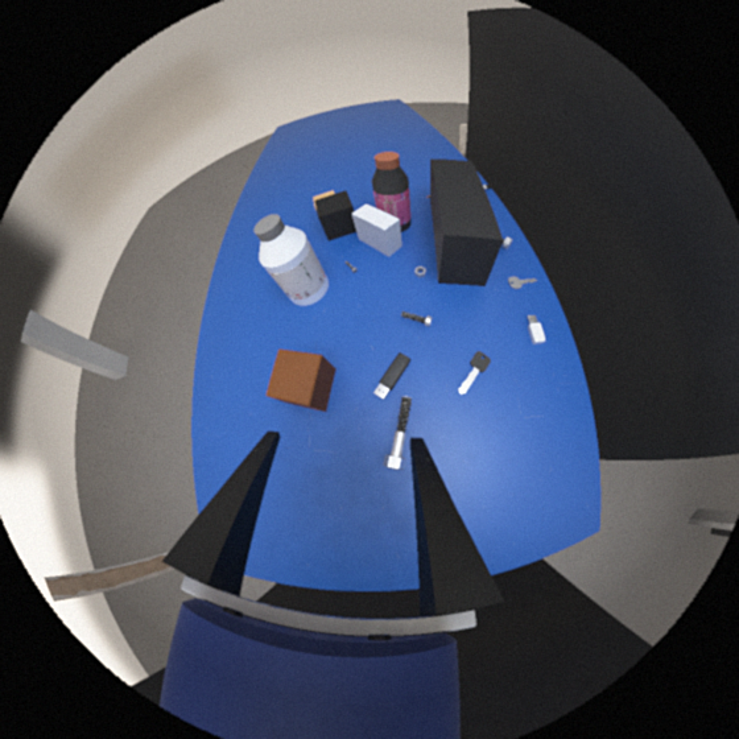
the key @ x=478, y=367 camera depth	250 millimetres
the box @ x=378, y=228 horizontal offset from tool tip	17 millimetres right
TCP lateral offset to the key @ x=478, y=367	127 millimetres right
gripper tip distance to the bolt @ x=399, y=437	130 millimetres
in-plane offset from the tool axis to the plug @ x=535, y=330	204 millimetres right, then 3 millimetres up
TCP lateral offset to the block @ x=301, y=379	55 millimetres left
